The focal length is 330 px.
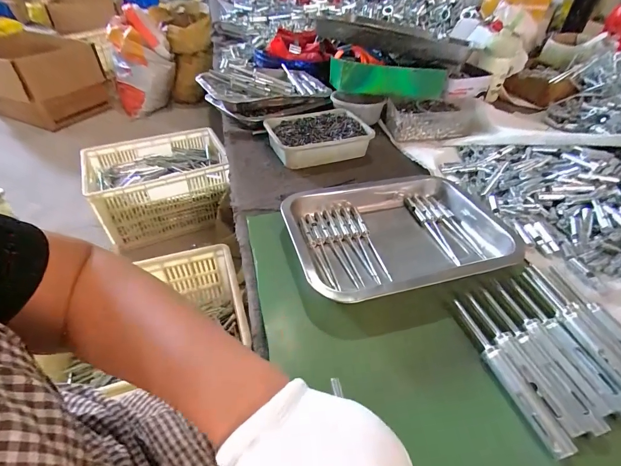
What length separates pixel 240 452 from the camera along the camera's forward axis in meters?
0.171

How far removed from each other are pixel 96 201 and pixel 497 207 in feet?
3.539

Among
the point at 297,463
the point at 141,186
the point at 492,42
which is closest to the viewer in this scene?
the point at 297,463

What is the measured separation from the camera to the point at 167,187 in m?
1.079

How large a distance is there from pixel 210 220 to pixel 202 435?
95.5cm

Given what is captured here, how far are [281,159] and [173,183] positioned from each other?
2.159 ft

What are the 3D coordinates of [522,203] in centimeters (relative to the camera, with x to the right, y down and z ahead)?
(29.8, -4.1, 46.0)

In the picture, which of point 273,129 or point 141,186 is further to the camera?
point 141,186

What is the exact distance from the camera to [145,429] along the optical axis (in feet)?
1.220

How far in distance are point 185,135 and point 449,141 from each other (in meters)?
0.991

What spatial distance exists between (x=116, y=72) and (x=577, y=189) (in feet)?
7.154

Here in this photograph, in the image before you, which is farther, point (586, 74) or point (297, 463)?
point (586, 74)

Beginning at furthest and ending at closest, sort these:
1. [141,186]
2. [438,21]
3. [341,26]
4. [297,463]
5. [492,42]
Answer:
[141,186] → [438,21] → [492,42] → [341,26] → [297,463]

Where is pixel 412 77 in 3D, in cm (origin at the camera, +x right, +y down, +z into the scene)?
(21.2, -32.1, 67.7)

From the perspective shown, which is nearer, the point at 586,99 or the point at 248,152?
the point at 248,152

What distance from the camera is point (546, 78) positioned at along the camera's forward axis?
79.9 cm

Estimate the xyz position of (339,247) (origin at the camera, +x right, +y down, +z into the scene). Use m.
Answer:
(0.037, 0.018, 0.416)

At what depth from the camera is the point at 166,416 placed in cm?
38.1

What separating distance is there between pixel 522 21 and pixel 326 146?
84.8cm

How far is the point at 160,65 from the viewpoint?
2.006 metres

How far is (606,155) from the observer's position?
46.2cm

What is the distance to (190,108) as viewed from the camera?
6.912 feet

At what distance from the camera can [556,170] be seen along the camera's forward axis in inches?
18.82
